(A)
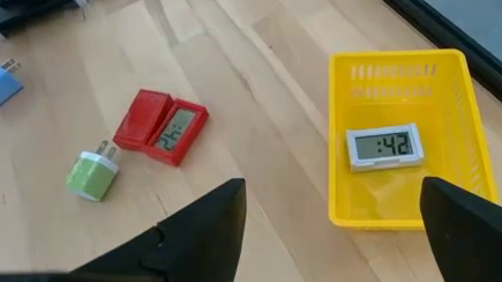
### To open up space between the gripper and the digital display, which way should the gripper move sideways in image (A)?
right

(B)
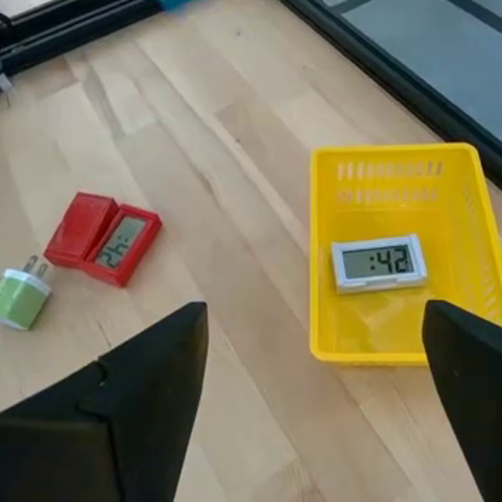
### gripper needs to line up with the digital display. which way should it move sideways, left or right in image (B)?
left

